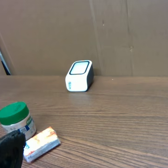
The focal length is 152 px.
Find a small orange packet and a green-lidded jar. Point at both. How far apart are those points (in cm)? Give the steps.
Small orange packet: at (41, 143), depth ≈ 32.8 cm
Green-lidded jar: at (16, 119), depth ≈ 34.3 cm
Gap in the image plane ≈ 7.9 cm
Depth gap = 34.3 - 32.8 = 1.5 cm
Total distance = √(gap in the image plane² + depth gap²) = √(7.9² + 1.5²) = 8.0 cm
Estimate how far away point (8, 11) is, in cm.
79.1
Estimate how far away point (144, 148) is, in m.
0.308
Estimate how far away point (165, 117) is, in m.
0.382
